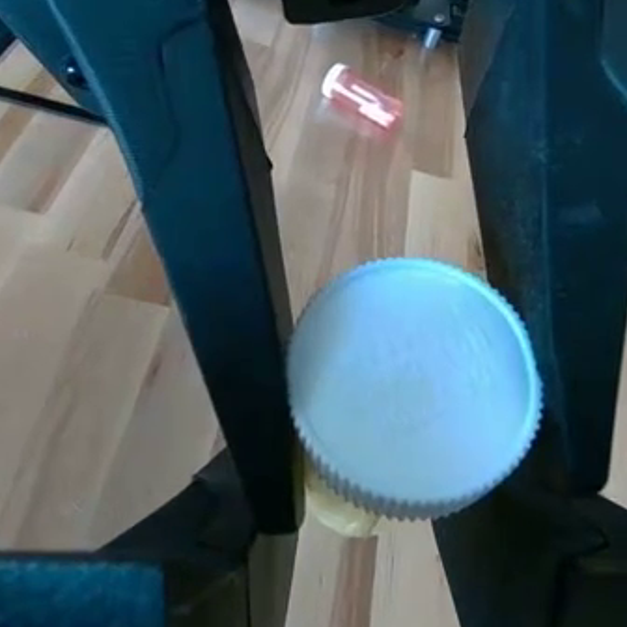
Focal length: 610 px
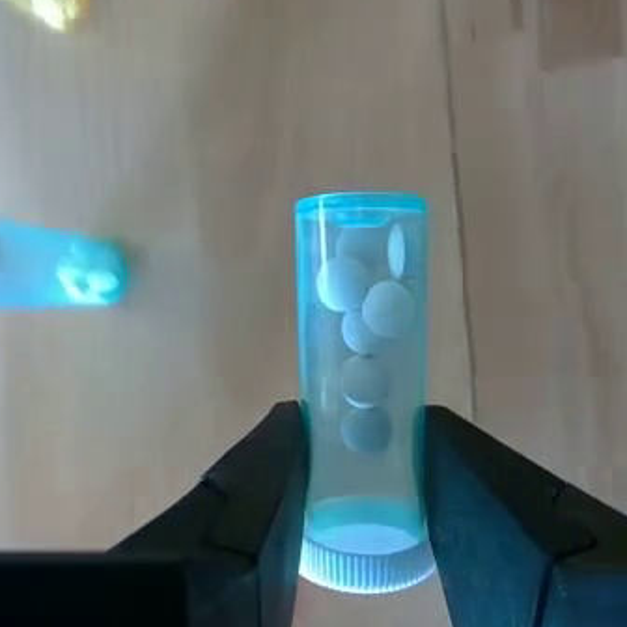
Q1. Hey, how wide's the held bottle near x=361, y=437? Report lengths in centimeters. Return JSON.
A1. {"estimate_cm": 2.0}

